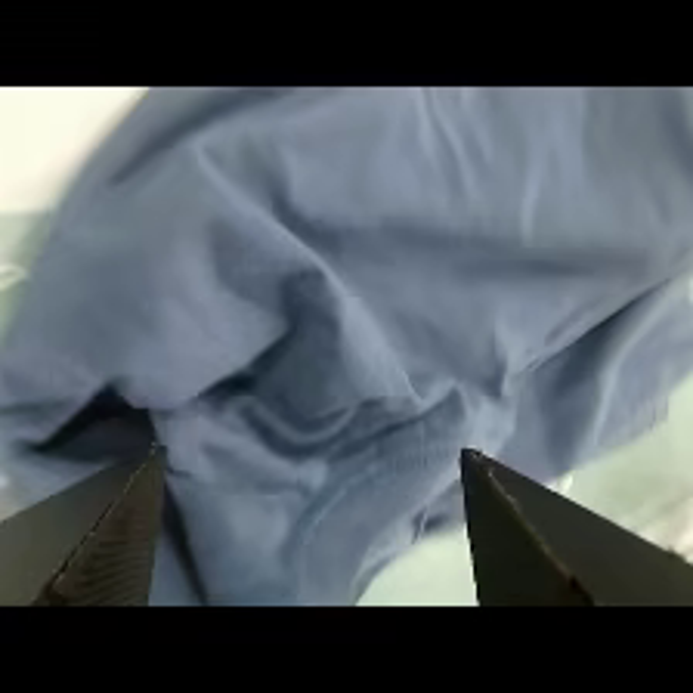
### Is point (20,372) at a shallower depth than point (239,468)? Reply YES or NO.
YES

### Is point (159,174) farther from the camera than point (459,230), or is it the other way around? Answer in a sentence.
Point (459,230) is farther.

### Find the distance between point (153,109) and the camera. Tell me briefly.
Depth: 23.5 centimetres.

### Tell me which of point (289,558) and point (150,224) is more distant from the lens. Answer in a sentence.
My answer is point (289,558).

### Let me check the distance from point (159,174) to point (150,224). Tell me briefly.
Roughly 1.6 centimetres in a straight line.

